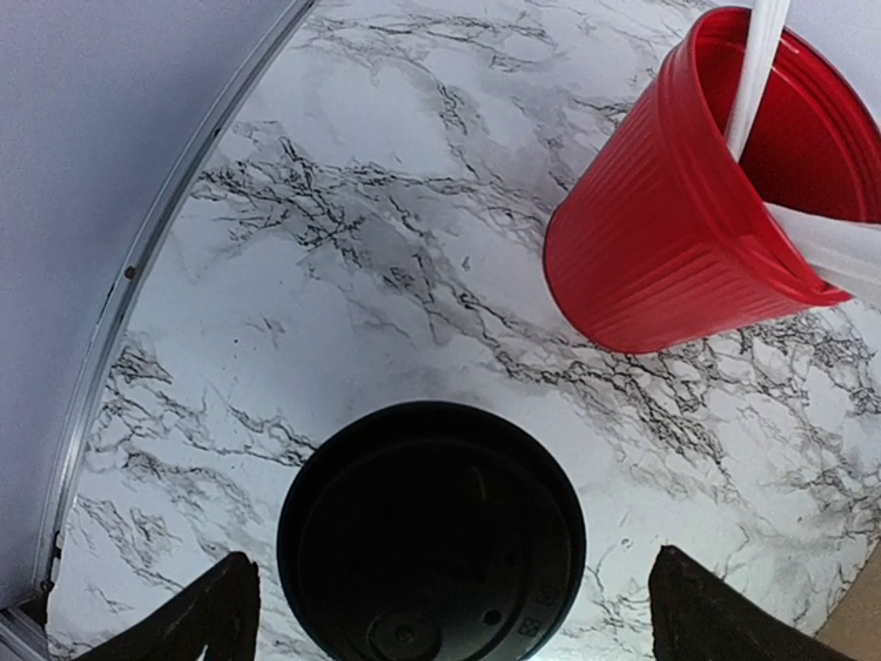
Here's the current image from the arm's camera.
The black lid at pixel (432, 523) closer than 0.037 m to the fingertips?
Yes

